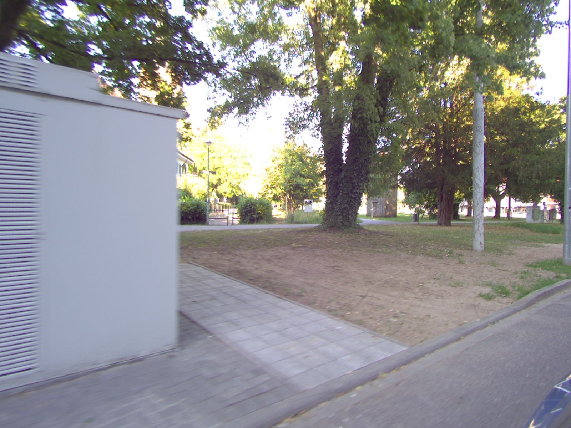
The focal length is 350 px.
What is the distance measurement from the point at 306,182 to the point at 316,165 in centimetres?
2622

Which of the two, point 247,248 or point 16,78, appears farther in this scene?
point 247,248

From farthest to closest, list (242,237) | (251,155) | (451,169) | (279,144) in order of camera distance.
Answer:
(251,155), (279,144), (451,169), (242,237)

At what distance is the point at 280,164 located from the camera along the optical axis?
41225 mm

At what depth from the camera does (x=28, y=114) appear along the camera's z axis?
271 centimetres

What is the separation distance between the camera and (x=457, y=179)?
19.5 m

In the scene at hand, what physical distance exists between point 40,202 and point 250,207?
22.5 metres

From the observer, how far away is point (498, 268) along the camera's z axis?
8.38 m

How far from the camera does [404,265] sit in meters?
8.17

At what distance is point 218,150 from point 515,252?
61.4 m

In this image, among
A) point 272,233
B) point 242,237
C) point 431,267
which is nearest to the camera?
point 431,267

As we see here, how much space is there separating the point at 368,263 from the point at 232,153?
6316 centimetres

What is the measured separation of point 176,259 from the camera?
827 cm

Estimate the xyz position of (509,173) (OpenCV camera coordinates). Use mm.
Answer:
(13246, -2323, 21147)

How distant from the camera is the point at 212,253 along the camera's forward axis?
362 inches

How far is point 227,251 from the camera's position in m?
9.38

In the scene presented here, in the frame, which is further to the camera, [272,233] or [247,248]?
[272,233]

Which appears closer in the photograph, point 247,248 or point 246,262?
point 246,262

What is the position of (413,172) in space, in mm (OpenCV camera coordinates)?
(8159, -2554, 22613)

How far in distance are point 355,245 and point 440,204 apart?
16.2m

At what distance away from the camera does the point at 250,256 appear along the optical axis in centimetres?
889

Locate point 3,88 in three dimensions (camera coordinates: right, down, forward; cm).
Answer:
(-210, -90, 260)

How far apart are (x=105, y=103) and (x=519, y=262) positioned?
10.2 m
